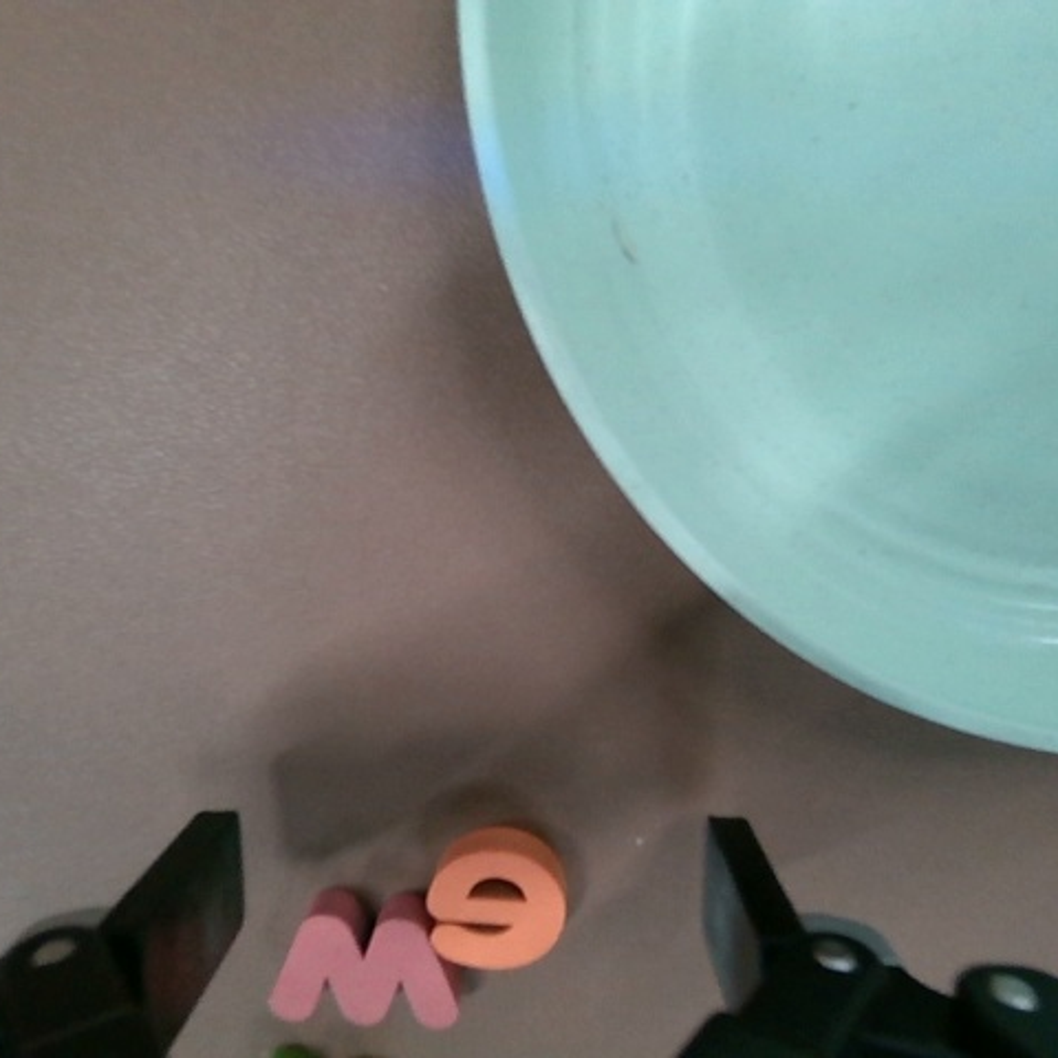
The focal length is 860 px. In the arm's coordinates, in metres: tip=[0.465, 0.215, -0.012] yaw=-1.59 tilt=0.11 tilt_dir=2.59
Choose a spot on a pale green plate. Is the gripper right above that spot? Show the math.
Pale green plate: pixel (876, 274)
Spot straight below the gripper: (480, 842)
Gap right in the image ≈ 0.063 m
Gap up in the image ≈ 0.103 m
Image right, in the arm's axes = (cos(yaw), sin(yaw)) = (cos(-1.59), sin(-1.59)) = (-0.019, -1.000)
Image up, in the arm's axes = (-sin(yaw), cos(yaw)) = (1.000, -0.019)
Move = gap right · image right + gap up · image up = 0.063 · (-0.019, -1.000) + 0.103 · (1.000, -0.019) = (0.102, -0.065) m
Target = tip + move = (0.465, 0.215) + (0.102, -0.065) = (0.567, 0.150) m
Distance to move = √(0.102² + (-0.065)²) = 0.121 m
Lined up (within 0.02 m)? 0.121 ≥ 0.02, so no
